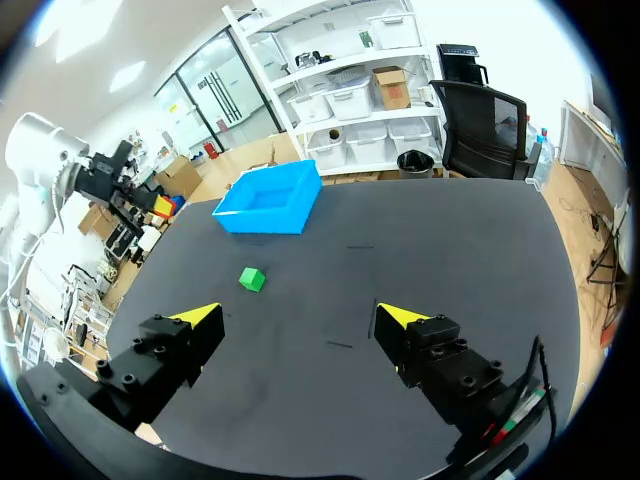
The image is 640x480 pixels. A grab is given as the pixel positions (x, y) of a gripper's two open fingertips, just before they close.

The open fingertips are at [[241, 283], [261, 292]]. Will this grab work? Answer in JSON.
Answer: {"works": true}

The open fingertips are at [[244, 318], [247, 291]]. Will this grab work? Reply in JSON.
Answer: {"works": false, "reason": "finger_hits_object"}

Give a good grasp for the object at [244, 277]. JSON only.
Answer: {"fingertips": [[241, 288], [269, 273]]}

